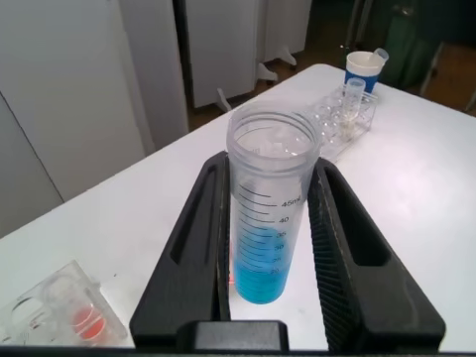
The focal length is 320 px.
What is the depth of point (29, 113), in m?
1.041
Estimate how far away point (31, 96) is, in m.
1.002
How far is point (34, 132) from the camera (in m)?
1.094
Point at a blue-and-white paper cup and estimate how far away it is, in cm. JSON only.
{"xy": [364, 67], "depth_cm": 65.4}
